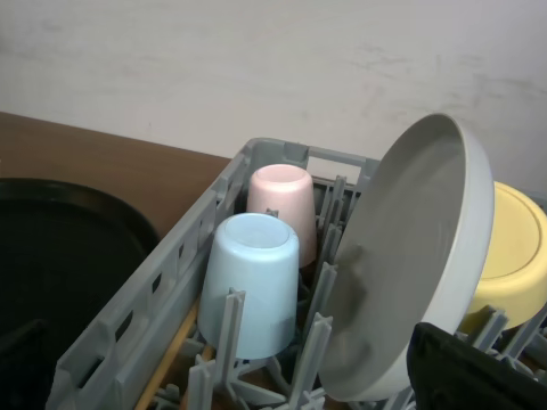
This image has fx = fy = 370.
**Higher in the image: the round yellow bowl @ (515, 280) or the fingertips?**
The round yellow bowl @ (515, 280)

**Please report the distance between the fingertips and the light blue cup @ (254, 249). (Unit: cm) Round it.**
~14 centimetres

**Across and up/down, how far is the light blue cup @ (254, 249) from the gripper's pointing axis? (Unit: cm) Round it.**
1 centimetre right, 5 centimetres down

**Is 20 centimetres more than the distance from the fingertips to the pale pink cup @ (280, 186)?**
No

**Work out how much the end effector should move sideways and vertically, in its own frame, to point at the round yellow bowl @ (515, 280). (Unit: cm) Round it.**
18 centimetres right, 7 centimetres down

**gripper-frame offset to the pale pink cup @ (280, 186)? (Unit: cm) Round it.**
4 centimetres right, 5 centimetres down, 23 centimetres forward

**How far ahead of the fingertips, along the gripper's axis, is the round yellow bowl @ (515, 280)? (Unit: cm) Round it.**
~12 centimetres

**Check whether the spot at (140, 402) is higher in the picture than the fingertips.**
No

